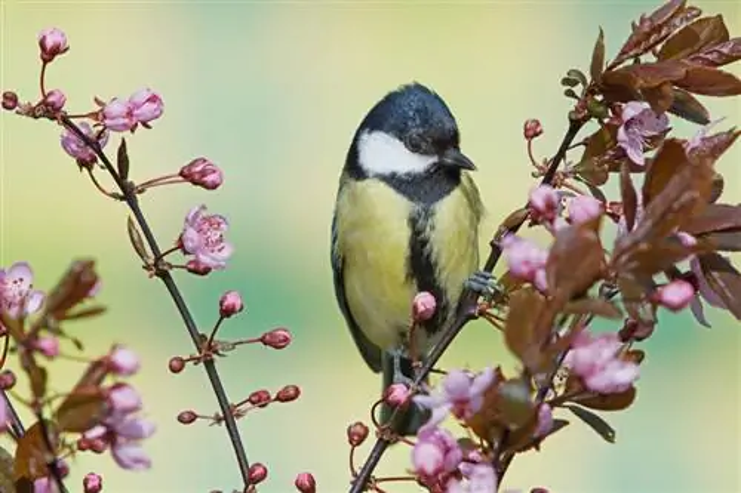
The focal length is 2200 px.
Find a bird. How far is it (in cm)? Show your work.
Pixel: (405, 233)
Edge pixels: (399, 431), (414, 82)
Size in the image = √((414 − 399)² + (431 − 82)²) = 349 px
Real size ≈ 12.0 cm
Distance = focal length × real size ÷ size in the image = 2200 × 12.0 ÷ 349 = 75.6 cm
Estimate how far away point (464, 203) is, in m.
0.75
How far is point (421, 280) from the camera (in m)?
0.75
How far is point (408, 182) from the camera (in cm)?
75.4
